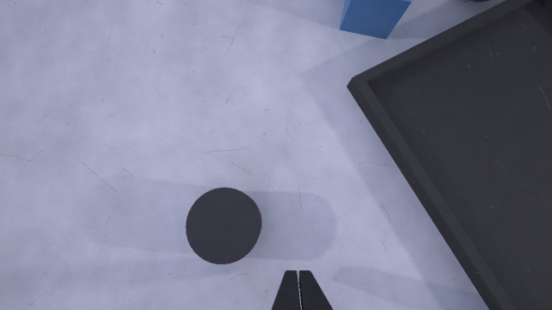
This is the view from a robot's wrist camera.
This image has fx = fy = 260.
Sideways, where's the tray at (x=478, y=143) compared to the fingertips? Round it. 0.12 meters right
How much do the fingers need to go left or right to get in line with the cap? Round it. 0.04 meters left
How far does the surface at (x=381, y=154) sit to either side of the jaws? Round it. 0.06 meters right
Which way should I jog the tool to line it up with the surface at (x=385, y=152), left or right? right
How far am I from the surface at (x=148, y=282), measured at the fingertips? Round it. 0.09 meters
how far ahead of the gripper tips is the tray along its axis
Round it. 0.05 meters
Tool tip moves 0.082 meters along its heading. Still short of the surface at (x=385, y=152) afterwards? no
